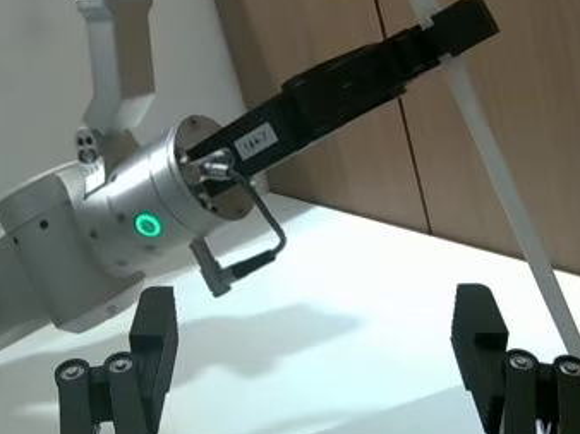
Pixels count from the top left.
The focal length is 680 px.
**Question:** So how far away from us is pixel x=54, y=235 in this picture?
[A] 18.7 cm [B] 36.2 cm [C] 70.3 cm
**Answer:** B

**Question:** Which sits in front relative to the camera, pixel x=244, y=98 or pixel x=524, y=182?
[A] pixel x=524, y=182 [B] pixel x=244, y=98
**Answer:** A

**Question:** Looking at this photo, what's the depth of pixel x=464, y=414?
[A] 47.6 cm [B] 26.5 cm [C] 14.7 cm
**Answer:** A

**Question:** Has pixel x=484, y=333 got more than 10 cm of space between it and the camera?
[A] No [B] Yes
**Answer:** B

**Question:** Depth to pixel x=35, y=350, please.
[A] 17.3 cm [B] 72.7 cm [C] 35.4 cm [D] 8.4 cm
**Answer:** B

**Question:** How far does the camera sit from pixel x=4, y=91?
[A] 81.1 cm [B] 133.2 cm
**Answer:** A

